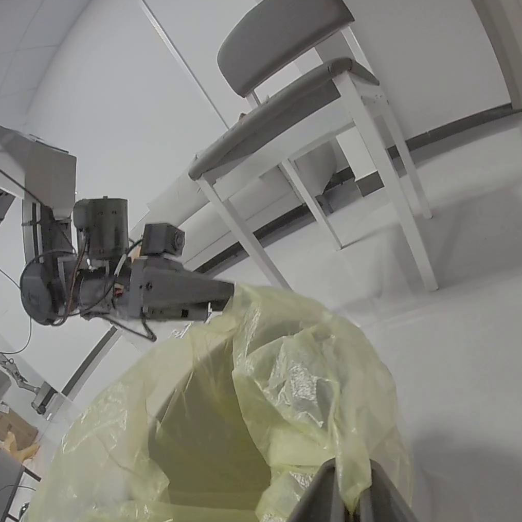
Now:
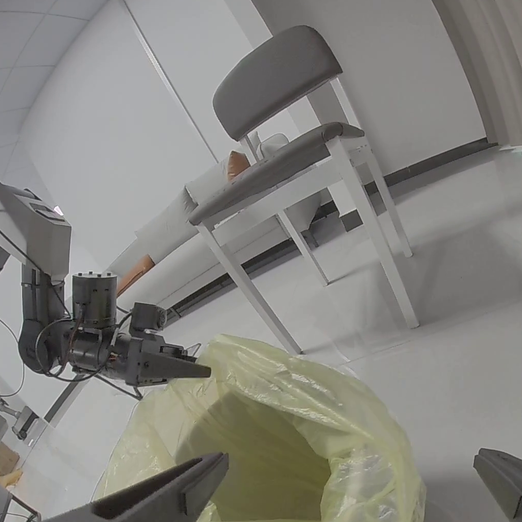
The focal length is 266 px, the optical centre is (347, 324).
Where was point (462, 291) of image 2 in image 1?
[486, 253]
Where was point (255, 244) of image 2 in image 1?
[267, 210]
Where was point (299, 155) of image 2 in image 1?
[304, 93]
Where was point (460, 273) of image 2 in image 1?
[483, 235]
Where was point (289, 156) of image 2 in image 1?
[293, 94]
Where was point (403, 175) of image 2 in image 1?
[424, 140]
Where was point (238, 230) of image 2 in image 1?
[242, 186]
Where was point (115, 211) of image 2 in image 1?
[126, 184]
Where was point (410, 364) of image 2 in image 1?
[427, 329]
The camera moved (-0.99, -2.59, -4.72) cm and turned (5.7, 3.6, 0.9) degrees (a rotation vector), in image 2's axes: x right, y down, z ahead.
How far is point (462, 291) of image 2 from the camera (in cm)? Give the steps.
Same point in image 1: (486, 253)
Lens distortion: too large to triangulate
Depth: about 61.3 cm
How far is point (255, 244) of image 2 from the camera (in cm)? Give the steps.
Same point in image 1: (267, 210)
Lens distortion: too large to triangulate
Depth: about 142.4 cm
